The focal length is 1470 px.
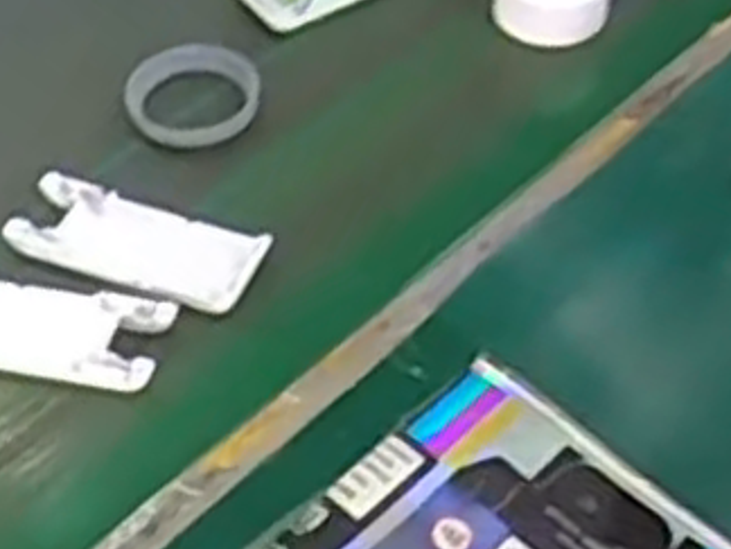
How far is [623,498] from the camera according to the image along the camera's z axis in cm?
52.3

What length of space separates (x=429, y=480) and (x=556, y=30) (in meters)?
0.261

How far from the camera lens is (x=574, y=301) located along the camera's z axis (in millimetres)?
578

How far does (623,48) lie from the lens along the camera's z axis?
0.731 metres

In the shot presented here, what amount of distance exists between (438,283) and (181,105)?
0.157m

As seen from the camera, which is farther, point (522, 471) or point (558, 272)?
point (558, 272)

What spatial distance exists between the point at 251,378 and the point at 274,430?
43 millimetres

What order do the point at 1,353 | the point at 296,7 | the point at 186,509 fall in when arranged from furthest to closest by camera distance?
the point at 296,7 > the point at 1,353 > the point at 186,509

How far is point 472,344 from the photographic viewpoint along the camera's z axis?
561mm

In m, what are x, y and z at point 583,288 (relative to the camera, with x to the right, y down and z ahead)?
(0.086, 0.005, 0.582)

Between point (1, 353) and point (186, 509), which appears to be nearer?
point (186, 509)

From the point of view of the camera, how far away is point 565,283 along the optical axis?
1.917ft

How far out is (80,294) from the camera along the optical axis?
0.591 metres

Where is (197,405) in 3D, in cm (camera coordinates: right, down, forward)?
(-6.5, 5.0, 56.9)

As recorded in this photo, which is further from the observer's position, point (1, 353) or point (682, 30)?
point (682, 30)

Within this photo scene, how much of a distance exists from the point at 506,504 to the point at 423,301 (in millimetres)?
95

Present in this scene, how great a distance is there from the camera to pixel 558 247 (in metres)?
0.593

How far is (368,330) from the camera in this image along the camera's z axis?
57.8 cm

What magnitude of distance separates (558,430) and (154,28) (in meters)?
0.411

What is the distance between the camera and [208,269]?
596 mm

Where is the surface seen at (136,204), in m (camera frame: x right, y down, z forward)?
(-0.097, -0.030, 0.619)

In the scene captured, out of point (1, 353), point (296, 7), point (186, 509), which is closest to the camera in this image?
point (186, 509)

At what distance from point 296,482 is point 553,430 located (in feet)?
0.313
